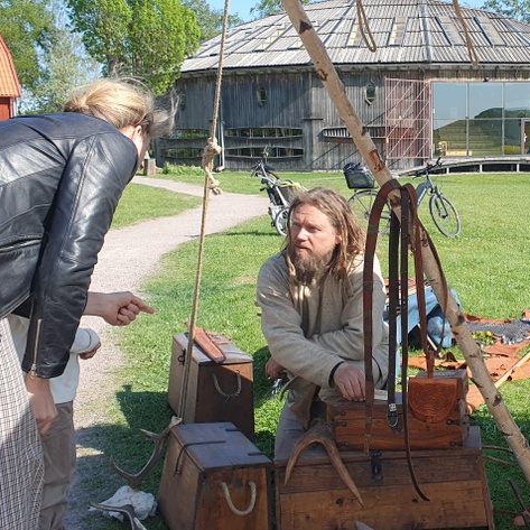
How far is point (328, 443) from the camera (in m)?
2.977
